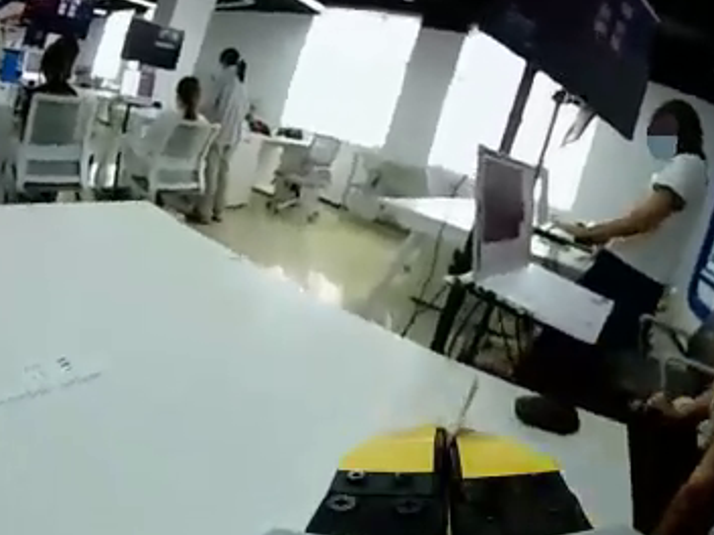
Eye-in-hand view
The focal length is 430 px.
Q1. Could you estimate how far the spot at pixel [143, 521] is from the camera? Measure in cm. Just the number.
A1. 26.6

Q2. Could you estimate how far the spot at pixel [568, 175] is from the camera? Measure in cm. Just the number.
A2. 399.3

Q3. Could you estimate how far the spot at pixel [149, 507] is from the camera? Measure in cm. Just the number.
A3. 28.2

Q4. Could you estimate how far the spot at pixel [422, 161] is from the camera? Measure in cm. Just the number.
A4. 478.9

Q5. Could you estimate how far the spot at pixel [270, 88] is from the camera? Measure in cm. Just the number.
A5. 550.1

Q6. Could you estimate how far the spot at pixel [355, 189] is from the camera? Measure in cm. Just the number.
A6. 507.3

